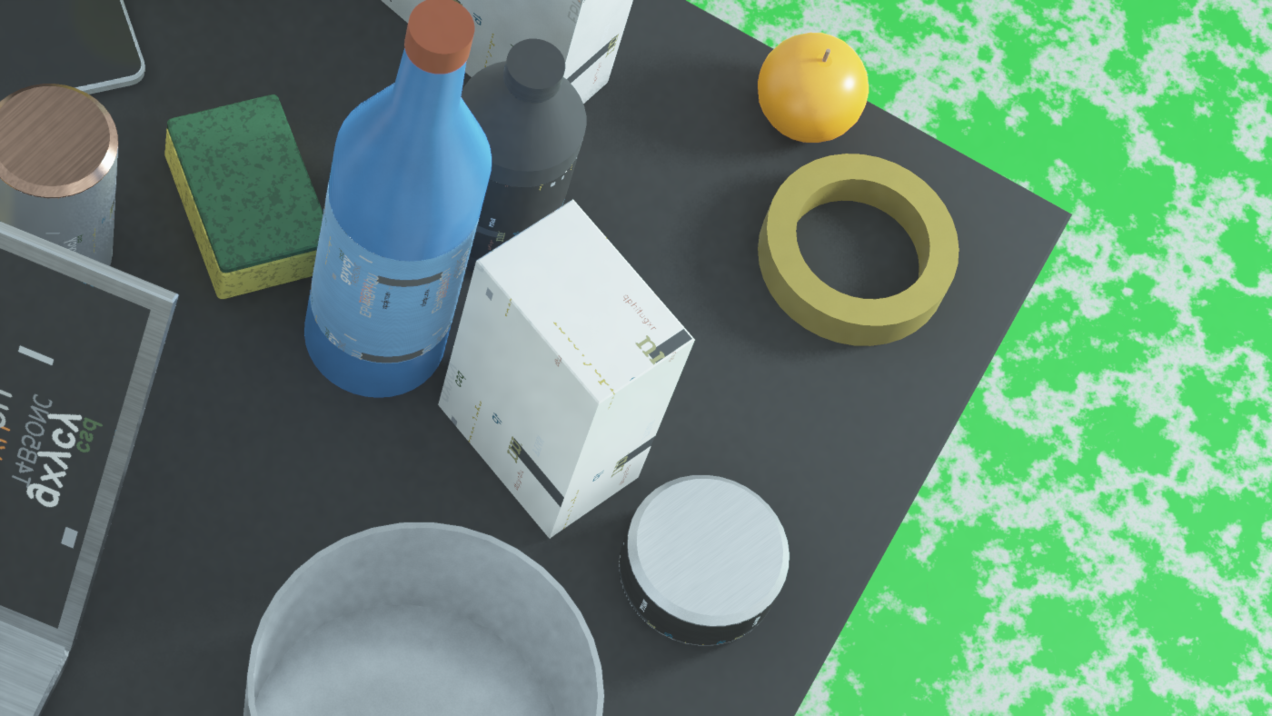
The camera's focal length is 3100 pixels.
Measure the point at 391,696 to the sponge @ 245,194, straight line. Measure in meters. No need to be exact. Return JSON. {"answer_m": 0.3}
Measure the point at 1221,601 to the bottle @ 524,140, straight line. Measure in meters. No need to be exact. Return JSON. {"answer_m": 1.0}
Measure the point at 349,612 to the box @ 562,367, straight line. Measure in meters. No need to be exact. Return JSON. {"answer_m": 0.2}
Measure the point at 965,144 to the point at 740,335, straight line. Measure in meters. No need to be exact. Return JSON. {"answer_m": 0.9}
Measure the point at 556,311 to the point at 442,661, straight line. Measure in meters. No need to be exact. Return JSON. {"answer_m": 0.2}
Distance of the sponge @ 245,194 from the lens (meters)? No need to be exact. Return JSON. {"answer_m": 1.6}
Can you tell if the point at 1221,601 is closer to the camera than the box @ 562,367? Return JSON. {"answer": false}
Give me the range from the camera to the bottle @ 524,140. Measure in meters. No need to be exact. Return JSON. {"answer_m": 1.6}
